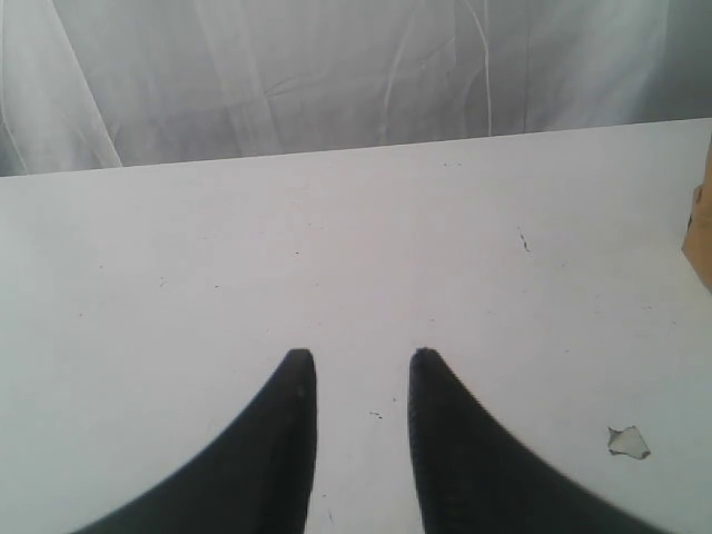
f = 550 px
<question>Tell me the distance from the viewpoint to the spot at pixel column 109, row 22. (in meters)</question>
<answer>0.751 m</answer>
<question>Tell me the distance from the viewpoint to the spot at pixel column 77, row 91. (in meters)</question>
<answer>0.807 m</answer>
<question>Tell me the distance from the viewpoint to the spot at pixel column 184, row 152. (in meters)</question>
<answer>0.845 m</answer>
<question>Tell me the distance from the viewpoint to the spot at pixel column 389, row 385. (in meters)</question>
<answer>0.361 m</answer>
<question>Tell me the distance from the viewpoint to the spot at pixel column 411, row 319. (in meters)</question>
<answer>0.418 m</answer>
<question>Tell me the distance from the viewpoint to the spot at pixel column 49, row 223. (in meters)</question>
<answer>0.660 m</answer>
